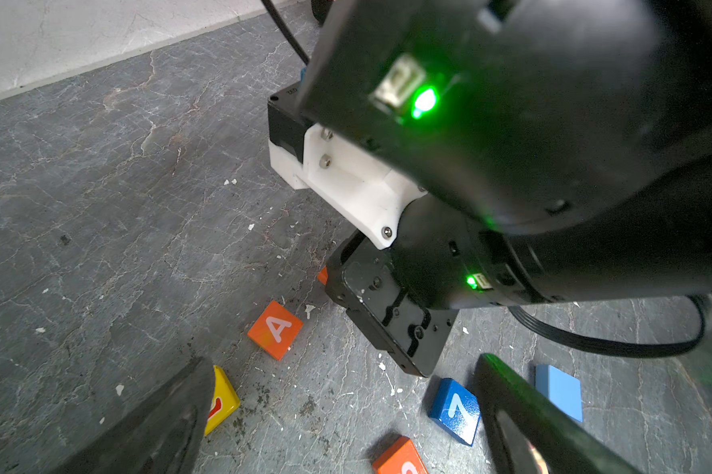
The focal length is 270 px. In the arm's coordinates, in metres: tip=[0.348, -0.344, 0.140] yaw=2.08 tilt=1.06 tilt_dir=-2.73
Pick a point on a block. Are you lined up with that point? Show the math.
Block: pixel (456, 414)
Spot straight below the gripper: (315, 394)
Error right in the image ~ 0.101 m
Error up in the image ~ -0.012 m
Image right, in the arm's axes = (cos(yaw), sin(yaw)) = (cos(2.08), sin(2.08)) = (-0.487, 0.873)
Image up, in the arm's axes = (-sin(yaw), cos(yaw)) = (-0.873, -0.487)
Move = error right * image right + error up * image up = 0.101 * (-0.487, 0.873) + (-0.012) * (-0.873, -0.487) = (-0.039, 0.094) m
New position = tip + move = (0.348, -0.344) + (-0.039, 0.094) = (0.309, -0.250) m
Length of the move = sqrt((-0.039)**2 + 0.094**2) = 0.102 m
Lined up (within 0.02 m)? 0.102 >= 0.02, so no
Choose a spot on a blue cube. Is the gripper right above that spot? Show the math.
Blue cube: pixel (558, 384)
Spot straight below the gripper: (315, 394)
Error right in the image ~ 0.197 m
Error up in the image ~ 0.007 m
Image right, in the arm's axes = (cos(yaw), sin(yaw)) = (cos(2.08), sin(2.08)) = (-0.487, 0.873)
Image up, in the arm's axes = (-sin(yaw), cos(yaw)) = (-0.873, -0.487)
Move = error right * image right + error up * image up = 0.197 * (-0.487, 0.873) + 0.007 * (-0.873, -0.487) = (-0.102, 0.169) m
New position = tip + move = (0.348, -0.344) + (-0.102, 0.169) = (0.246, -0.175) m
Length of the move = sqrt((-0.102)**2 + 0.169**2) = 0.197 m
Lined up (within 0.02 m)? 0.197 >= 0.02, so no
